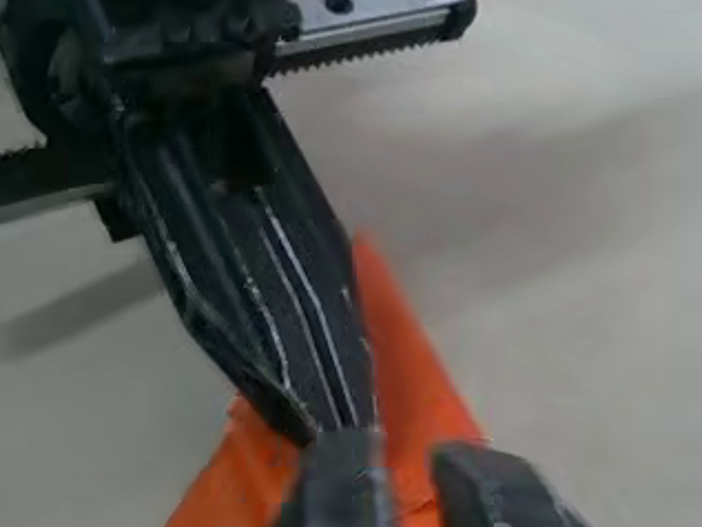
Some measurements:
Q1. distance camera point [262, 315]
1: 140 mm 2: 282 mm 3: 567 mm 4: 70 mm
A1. 1

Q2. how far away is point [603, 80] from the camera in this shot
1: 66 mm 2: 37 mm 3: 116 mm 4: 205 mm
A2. 4

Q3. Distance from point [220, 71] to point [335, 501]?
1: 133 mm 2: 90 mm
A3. 2

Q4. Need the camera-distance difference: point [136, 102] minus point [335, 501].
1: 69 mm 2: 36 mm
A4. 1

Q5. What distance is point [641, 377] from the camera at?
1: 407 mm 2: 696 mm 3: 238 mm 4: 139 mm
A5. 4

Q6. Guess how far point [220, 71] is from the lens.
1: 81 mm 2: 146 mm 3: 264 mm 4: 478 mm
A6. 2

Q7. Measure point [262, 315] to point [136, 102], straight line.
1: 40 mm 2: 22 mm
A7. 1

